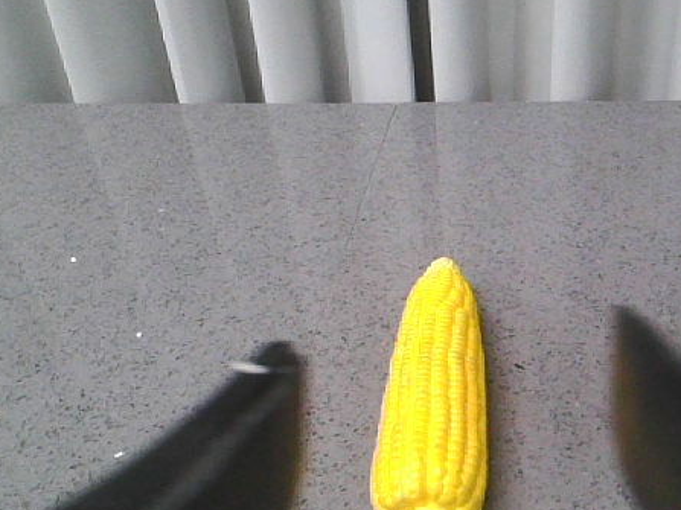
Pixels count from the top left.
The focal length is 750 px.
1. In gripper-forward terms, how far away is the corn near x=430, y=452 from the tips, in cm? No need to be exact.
16
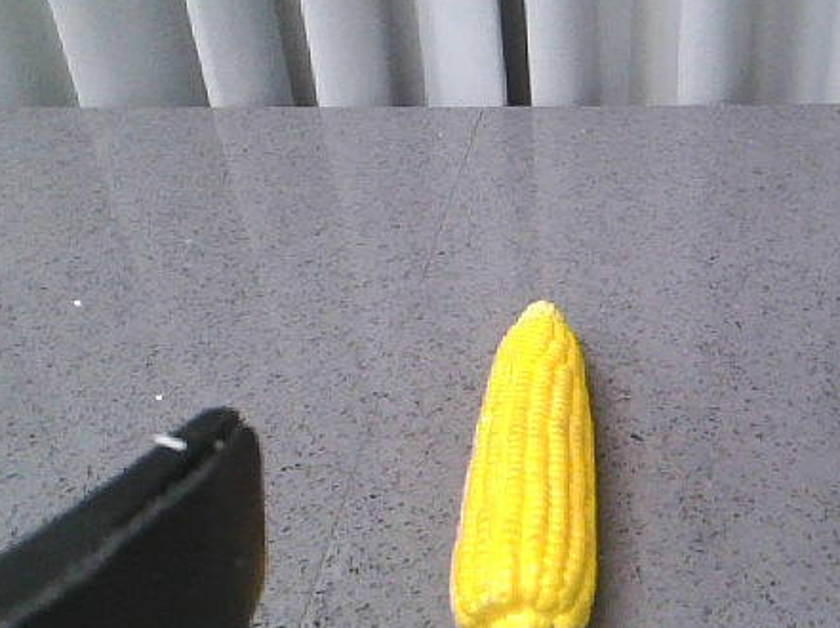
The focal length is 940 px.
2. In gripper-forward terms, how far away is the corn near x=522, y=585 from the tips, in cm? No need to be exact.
15
